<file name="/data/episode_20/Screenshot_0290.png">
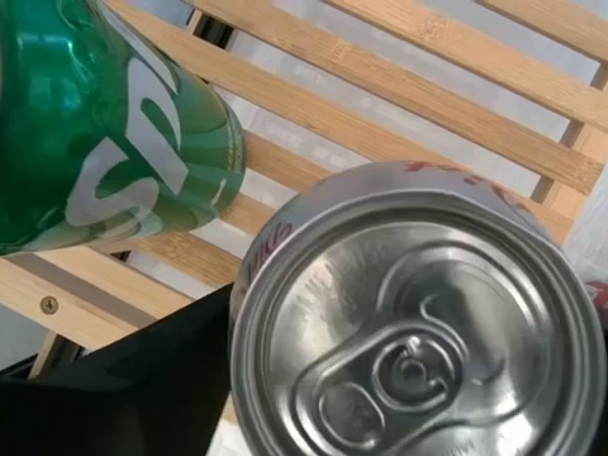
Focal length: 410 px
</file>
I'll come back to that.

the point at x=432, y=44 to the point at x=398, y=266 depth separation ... 10.3 cm
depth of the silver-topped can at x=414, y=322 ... 7.1 cm
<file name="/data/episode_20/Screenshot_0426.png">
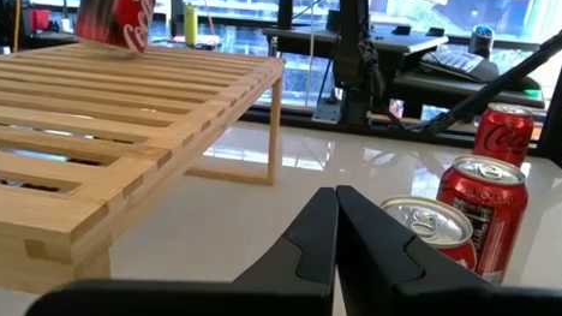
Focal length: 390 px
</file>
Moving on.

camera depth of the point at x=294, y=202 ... 49.1 cm
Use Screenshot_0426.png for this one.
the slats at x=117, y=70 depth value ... 32.9 cm
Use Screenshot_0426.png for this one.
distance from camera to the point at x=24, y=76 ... 28.9 cm
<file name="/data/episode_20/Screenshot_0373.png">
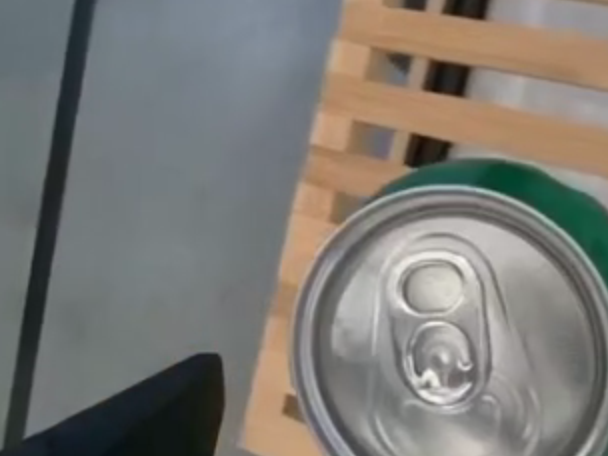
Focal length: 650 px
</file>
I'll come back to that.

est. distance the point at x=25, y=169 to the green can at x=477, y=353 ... 181.6 cm
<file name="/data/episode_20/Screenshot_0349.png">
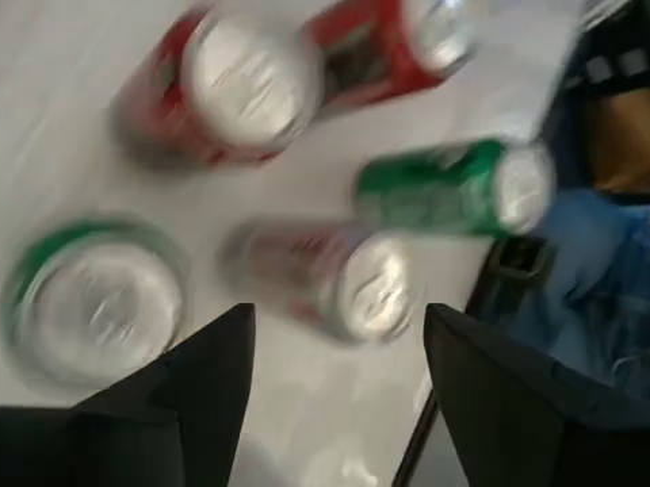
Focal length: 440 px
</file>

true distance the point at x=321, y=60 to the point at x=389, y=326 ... 16.1 cm
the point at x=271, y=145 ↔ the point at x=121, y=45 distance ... 14.8 cm
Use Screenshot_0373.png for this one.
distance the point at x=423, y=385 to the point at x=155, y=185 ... 144.4 cm
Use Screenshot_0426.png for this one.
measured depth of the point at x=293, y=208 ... 47.8 cm
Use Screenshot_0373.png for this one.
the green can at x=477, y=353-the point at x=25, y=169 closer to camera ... The green can at x=477, y=353
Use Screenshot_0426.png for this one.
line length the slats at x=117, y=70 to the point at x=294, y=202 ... 26.1 cm
